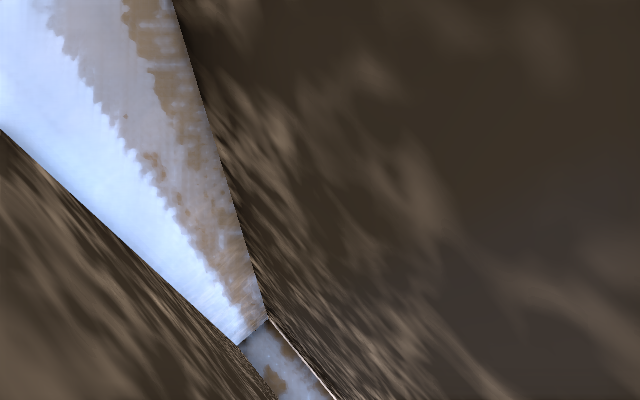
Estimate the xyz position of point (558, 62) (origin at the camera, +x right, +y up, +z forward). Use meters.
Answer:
(0.043, 0.025, 0.094)

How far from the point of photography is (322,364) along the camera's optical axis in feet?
2.930

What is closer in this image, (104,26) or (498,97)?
(498,97)

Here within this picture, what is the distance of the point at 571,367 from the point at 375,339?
23.2 centimetres

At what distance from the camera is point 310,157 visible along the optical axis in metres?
0.239

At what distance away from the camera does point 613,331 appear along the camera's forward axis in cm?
13.4

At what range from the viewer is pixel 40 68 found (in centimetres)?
23.2

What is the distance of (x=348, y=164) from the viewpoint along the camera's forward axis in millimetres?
207

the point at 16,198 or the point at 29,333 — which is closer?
the point at 29,333

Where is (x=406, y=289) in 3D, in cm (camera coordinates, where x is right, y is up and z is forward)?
(4.2, -4.3, 25.0)

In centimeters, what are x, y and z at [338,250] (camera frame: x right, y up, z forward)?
(1.1, -3.0, 30.7)

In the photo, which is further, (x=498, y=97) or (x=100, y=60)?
(x=100, y=60)

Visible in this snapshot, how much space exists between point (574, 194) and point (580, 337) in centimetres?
5.8

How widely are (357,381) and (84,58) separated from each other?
1.709ft

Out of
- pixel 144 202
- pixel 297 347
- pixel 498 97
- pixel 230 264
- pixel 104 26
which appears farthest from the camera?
pixel 297 347

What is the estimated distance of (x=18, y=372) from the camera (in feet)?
0.243

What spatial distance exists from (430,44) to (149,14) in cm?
18.0

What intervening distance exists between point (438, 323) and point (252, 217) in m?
0.271

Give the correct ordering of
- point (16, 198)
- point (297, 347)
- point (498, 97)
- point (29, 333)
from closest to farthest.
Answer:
point (29, 333) < point (498, 97) < point (16, 198) < point (297, 347)

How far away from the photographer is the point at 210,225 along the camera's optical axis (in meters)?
0.526

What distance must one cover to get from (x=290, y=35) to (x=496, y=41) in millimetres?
88

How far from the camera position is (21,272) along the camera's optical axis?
0.110 m

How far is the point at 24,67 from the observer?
225 mm
